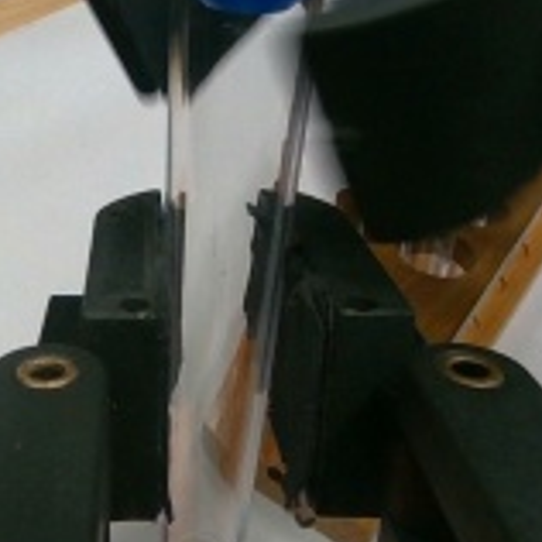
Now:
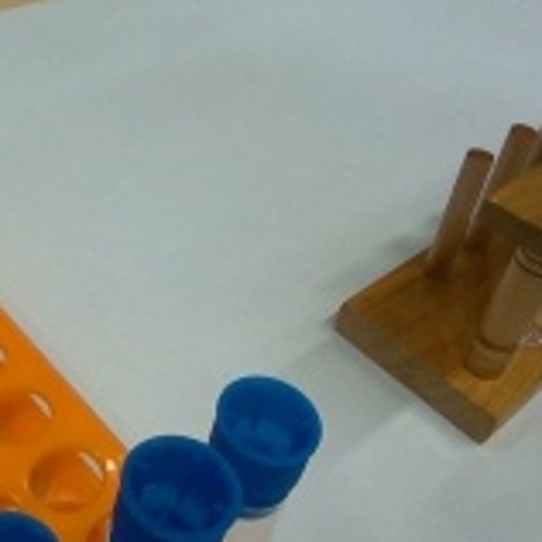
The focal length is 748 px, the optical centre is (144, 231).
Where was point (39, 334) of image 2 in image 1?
out of view
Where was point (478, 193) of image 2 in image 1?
hidden
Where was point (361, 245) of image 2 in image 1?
hidden
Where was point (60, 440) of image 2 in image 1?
out of view
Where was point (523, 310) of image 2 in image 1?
hidden
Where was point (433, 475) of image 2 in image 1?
out of view
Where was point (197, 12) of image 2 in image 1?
[24, 79]
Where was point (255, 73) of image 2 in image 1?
[89, 142]
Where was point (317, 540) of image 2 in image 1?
out of view
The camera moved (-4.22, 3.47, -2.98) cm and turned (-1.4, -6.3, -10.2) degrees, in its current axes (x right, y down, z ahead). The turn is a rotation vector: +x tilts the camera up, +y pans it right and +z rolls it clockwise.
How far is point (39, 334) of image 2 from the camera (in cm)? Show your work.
Match in image 1: out of view, so can't triangulate
Estimated depth ≈ 28.0 cm
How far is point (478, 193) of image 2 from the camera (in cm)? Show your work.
Match in image 1: hidden, so can't triangulate
Estimated depth ≈ 27.5 cm
